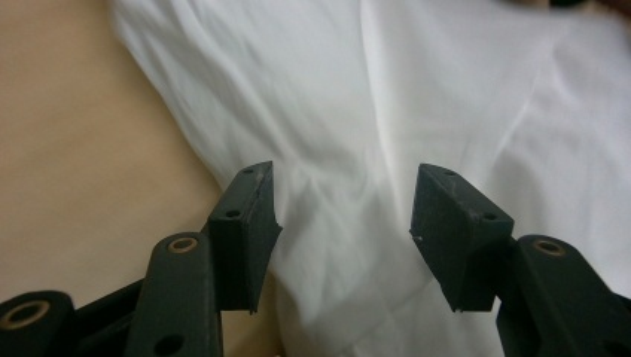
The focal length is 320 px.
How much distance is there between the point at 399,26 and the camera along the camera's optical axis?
20.8cm

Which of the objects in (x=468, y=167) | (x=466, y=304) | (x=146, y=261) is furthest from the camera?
(x=468, y=167)

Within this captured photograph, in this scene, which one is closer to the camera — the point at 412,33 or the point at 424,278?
the point at 424,278

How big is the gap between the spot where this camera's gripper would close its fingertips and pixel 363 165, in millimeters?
52

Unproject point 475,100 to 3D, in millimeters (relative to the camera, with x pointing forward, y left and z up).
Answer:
(195, -97, 48)

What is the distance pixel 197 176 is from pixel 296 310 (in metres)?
0.073

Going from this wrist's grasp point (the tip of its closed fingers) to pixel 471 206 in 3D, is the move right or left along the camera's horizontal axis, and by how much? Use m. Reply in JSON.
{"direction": "right", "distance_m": 0.028}

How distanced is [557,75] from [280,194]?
20.9cm

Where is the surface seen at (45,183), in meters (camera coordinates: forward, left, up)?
(0.130, 0.110, -0.002)

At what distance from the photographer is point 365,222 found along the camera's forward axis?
142 mm

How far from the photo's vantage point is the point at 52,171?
0.133 metres

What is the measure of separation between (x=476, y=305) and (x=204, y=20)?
182 mm

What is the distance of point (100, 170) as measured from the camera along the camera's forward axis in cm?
13.6

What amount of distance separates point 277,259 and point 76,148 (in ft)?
0.332

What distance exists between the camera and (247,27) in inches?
7.14

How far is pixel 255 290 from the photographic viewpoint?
0.080 m

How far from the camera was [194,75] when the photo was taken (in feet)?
0.538

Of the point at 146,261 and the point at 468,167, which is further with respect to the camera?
the point at 468,167

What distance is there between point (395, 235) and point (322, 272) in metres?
0.038

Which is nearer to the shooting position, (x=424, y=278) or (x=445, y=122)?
(x=424, y=278)

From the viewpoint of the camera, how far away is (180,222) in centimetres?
13.3

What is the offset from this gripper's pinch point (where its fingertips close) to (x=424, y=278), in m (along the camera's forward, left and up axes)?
(0.017, -0.035, -0.033)

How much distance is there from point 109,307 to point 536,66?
0.266 meters

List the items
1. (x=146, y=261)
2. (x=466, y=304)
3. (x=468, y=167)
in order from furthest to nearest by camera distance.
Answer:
(x=468, y=167), (x=146, y=261), (x=466, y=304)

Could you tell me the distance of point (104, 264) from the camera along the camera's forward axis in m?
0.121

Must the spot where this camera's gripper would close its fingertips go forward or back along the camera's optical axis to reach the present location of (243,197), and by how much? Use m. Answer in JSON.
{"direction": "back", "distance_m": 0.030}

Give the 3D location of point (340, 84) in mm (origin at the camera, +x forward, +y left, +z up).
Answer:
(180, -14, 53)
